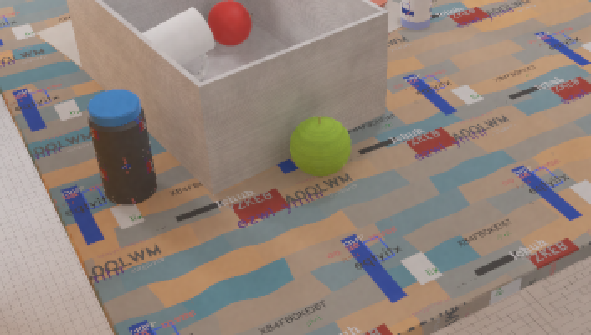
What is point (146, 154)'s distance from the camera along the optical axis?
3.556 ft

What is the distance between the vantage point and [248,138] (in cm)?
110.8

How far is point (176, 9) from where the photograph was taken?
1420mm

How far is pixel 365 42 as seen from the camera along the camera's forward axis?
1149mm

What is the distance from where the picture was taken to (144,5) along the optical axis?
1381mm

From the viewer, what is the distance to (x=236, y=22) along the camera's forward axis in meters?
1.364

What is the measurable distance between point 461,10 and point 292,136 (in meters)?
0.534

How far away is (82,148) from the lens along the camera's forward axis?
121.8 cm

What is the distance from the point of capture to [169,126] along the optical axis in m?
1.153

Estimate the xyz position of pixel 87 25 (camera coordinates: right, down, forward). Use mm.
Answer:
(-306, -210, 1269)

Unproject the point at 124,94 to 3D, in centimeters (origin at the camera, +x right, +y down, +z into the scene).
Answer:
(-21.1, -9.1, 106.3)

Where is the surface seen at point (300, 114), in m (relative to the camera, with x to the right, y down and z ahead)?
(0.007, -0.072, 1.144)

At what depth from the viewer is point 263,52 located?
1.394 m

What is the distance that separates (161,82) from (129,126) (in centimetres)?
9.7
